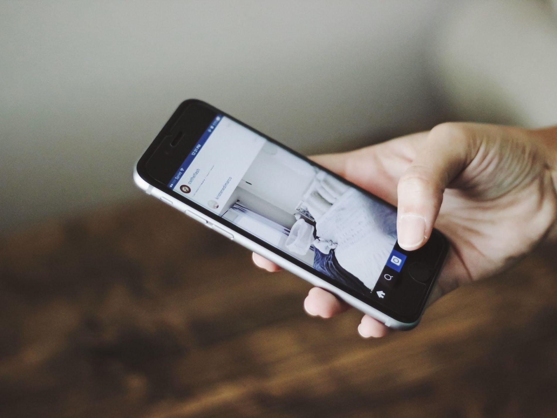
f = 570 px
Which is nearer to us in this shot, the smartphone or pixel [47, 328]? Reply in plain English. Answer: Of the smartphone and pixel [47, 328], the lower depth value goes to the smartphone.
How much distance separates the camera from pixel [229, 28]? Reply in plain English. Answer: Looking through the camera, pixel [229, 28] is about 0.277 meters away.
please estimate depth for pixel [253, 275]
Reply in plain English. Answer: From where the picture was taken, pixel [253, 275] is about 0.280 meters away.
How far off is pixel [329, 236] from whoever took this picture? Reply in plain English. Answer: Pixel [329, 236] has a depth from the camera of 0.224 meters.
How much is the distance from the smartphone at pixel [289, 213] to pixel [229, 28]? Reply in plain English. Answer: A string stretched from the smartphone at pixel [289, 213] to pixel [229, 28] would measure 0.107 meters.
